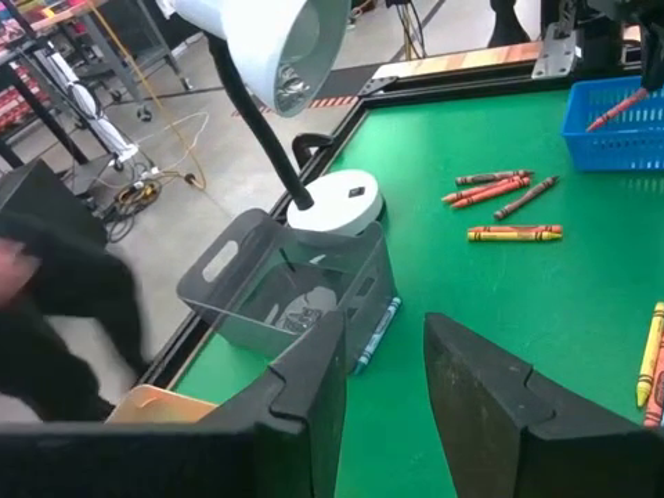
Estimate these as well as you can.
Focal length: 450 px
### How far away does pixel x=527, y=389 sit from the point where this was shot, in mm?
66 mm

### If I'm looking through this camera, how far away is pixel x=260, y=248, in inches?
21.3 in

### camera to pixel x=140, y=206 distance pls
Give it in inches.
116.4 in

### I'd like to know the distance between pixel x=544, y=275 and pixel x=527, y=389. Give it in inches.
15.1 in

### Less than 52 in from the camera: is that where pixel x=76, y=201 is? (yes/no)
no

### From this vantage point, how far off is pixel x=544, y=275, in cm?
41.2 cm

